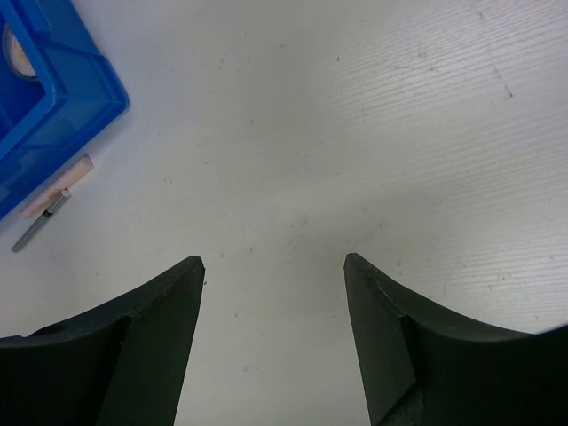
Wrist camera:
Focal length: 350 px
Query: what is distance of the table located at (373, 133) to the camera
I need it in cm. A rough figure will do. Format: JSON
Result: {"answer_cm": 27}
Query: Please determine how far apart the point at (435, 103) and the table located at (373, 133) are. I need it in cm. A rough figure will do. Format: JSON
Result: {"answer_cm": 5}
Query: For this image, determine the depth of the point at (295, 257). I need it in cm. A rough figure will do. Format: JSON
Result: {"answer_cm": 32}
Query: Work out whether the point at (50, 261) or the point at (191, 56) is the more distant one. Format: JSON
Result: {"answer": "point at (50, 261)"}
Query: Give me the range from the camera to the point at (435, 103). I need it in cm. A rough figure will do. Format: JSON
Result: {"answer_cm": 25}
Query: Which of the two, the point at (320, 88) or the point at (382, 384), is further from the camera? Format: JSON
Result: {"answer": "point at (320, 88)"}
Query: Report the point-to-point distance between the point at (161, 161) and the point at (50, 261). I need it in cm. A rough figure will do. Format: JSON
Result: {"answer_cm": 22}
